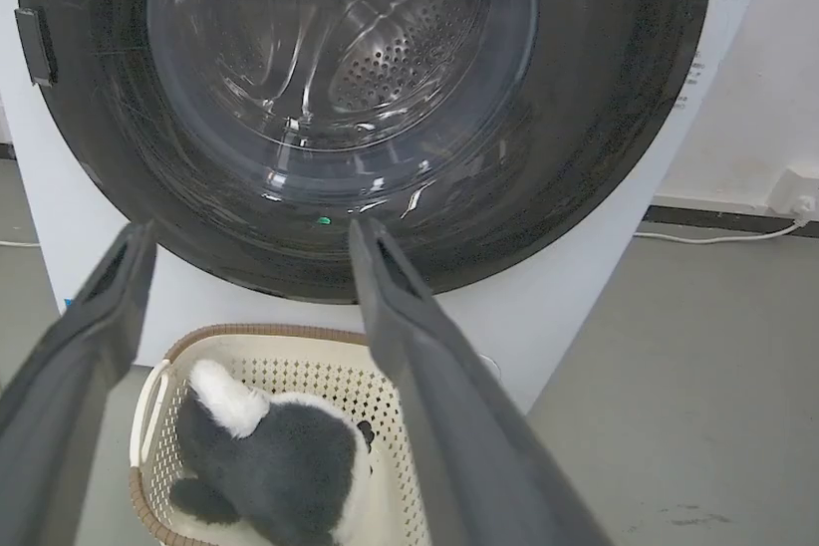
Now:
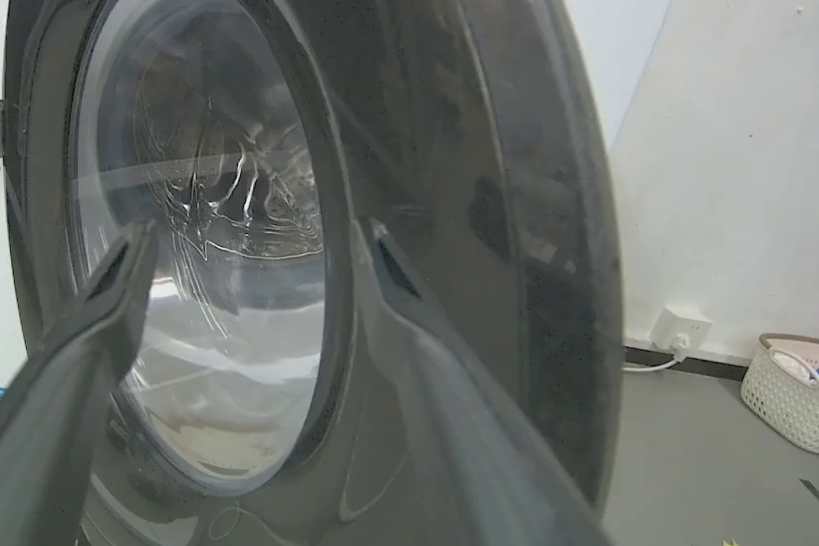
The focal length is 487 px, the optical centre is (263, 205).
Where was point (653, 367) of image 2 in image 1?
[768, 234]
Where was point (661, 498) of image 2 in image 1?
[776, 372]
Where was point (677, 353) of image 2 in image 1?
[798, 217]
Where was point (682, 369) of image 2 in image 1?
[803, 234]
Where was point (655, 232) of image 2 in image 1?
[781, 82]
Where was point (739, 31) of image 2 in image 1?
out of view
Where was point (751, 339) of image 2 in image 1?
out of view
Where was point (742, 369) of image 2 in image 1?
out of view
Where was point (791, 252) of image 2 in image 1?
out of view
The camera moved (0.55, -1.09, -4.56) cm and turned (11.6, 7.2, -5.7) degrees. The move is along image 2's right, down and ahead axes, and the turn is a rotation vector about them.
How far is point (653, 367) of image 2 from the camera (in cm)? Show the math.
In image 1: (768, 234)
Lens distortion: too large to triangulate
Estimated depth ≈ 108.8 cm
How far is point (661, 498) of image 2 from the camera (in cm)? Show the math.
In image 1: (776, 372)
Lens distortion: too large to triangulate
Estimated depth ≈ 75.9 cm
